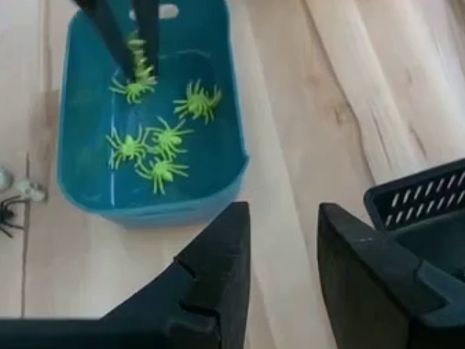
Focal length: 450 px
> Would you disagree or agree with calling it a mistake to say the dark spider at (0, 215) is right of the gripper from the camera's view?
Agree
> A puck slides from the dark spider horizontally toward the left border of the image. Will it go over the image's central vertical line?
No
